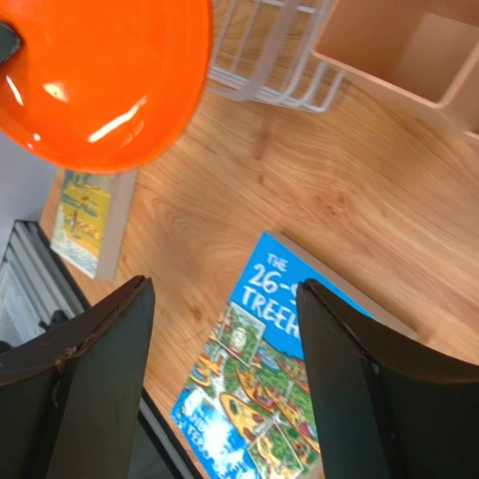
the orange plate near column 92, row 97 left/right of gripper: Left
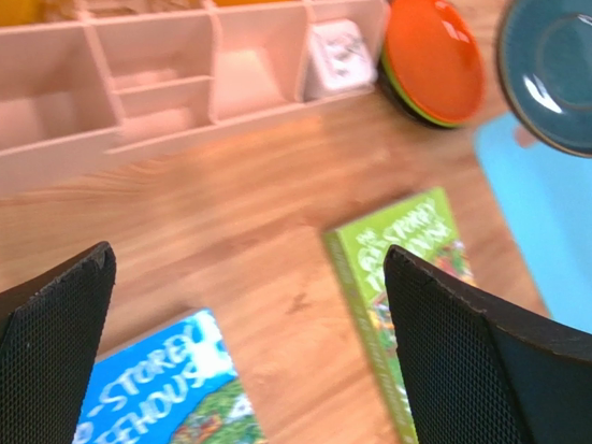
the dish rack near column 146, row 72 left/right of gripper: Left
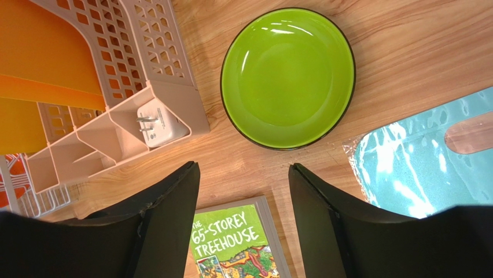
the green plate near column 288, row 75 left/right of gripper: Right
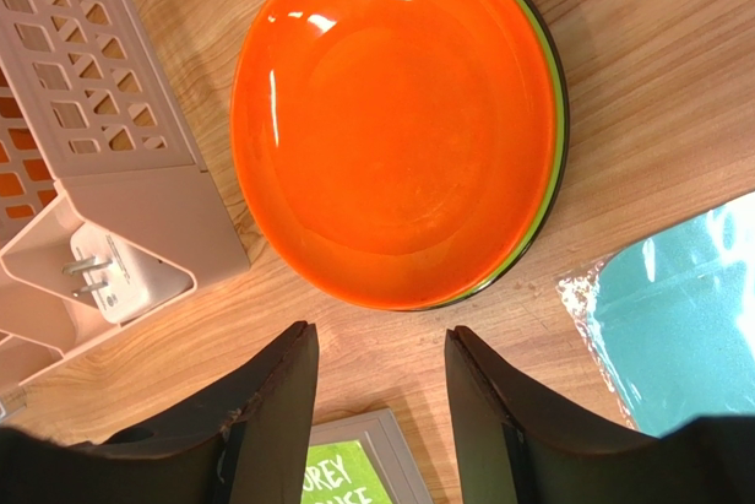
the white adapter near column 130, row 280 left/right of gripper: Left
